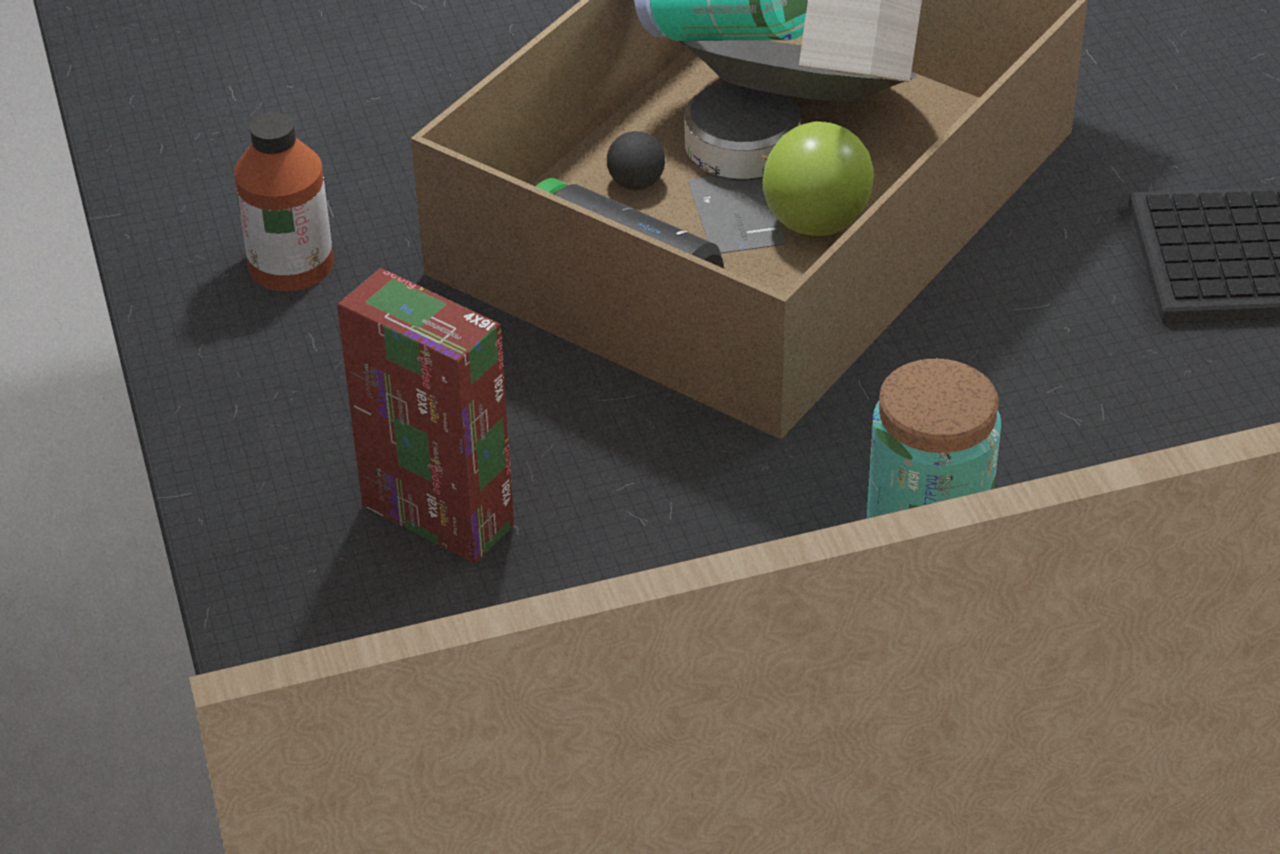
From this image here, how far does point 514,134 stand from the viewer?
1868 mm

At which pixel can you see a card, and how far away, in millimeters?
(735, 213), 1887 millimeters

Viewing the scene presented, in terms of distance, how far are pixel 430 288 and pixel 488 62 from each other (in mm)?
270

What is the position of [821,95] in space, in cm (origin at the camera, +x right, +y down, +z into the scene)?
(13.0, -23.8, 187.6)

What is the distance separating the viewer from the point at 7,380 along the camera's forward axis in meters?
2.834

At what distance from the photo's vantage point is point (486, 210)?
1764mm

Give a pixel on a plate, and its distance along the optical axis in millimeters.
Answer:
(783, 76), 1853 millimeters

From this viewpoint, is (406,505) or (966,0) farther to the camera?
(966,0)

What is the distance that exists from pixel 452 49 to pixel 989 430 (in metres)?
0.688

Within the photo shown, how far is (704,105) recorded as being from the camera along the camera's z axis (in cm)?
192.3

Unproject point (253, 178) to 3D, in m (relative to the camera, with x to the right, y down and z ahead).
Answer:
(-0.263, -0.169, 1.781)

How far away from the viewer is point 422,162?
1.775 m

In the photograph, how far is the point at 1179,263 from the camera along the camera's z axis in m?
1.819

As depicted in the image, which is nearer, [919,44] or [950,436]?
[950,436]

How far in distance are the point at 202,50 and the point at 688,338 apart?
553 mm

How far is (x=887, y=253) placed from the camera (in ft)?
5.738

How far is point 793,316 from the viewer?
165.9cm

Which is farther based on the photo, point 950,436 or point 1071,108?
point 1071,108

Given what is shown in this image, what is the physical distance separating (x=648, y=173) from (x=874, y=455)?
1.317 ft
